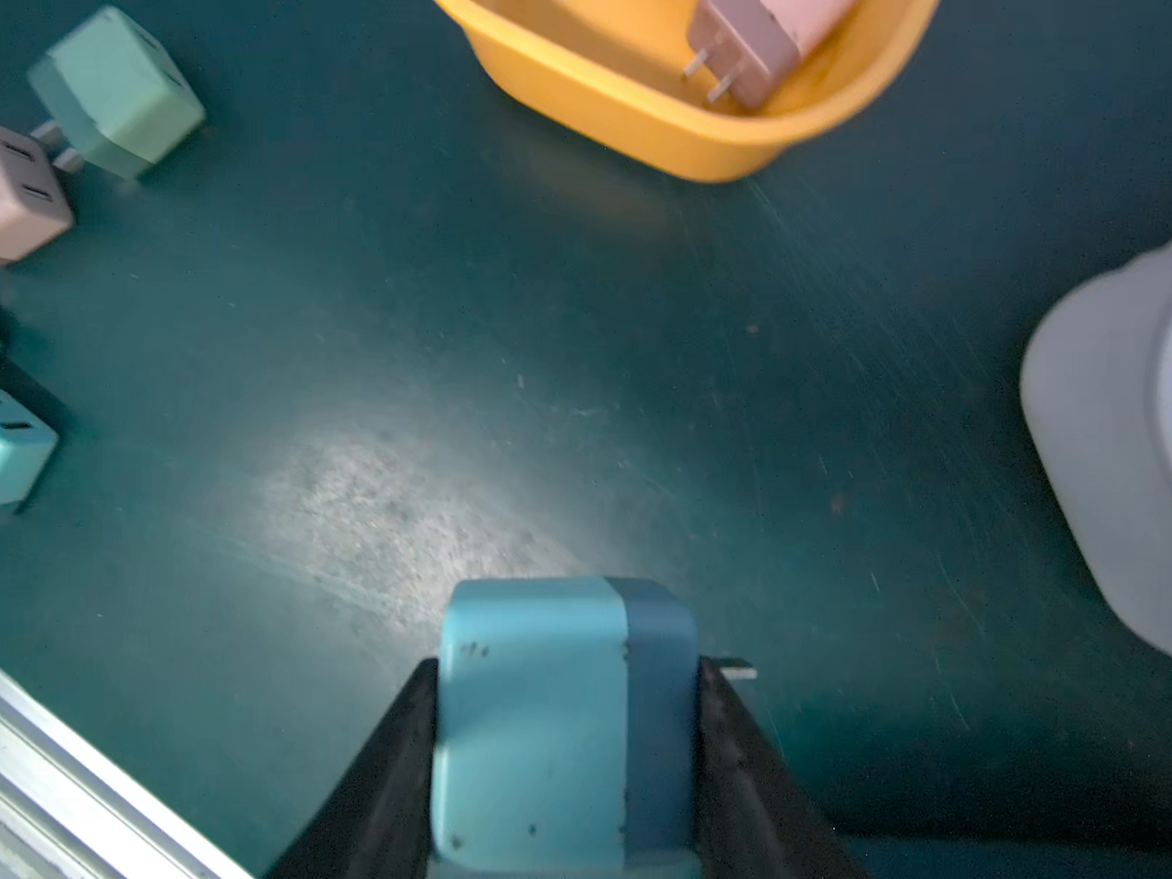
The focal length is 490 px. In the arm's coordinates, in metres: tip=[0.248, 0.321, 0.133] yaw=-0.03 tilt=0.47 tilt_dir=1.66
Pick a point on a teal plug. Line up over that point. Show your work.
Teal plug: at (531, 723)
Spot straight below the gripper: (573, 704)
Offset right in the picture ≈ -0.006 m
Offset up in the picture ≈ 0.003 m
Picture right, in the arm's axes = (cos(yaw), sin(yaw)) = (cos(-0.03), sin(-0.03)) = (1.000, -0.030)
Picture up, in the arm's axes = (-sin(yaw), cos(yaw)) = (0.030, 1.000)
Move = offset right · picture right + offset up · picture up = -0.006 · (1.000, -0.030) + 0.003 · (0.030, 1.000) = (-0.006, 0.003) m
Goal = tip + move = (0.248, 0.321) + (-0.006, 0.003) = (0.242, 0.324) m
Length of the move = √((-0.006)² + 0.003²) = 0.007 m
Lined up already (within 0.02 m)? 0.007 < 0.02, so yes
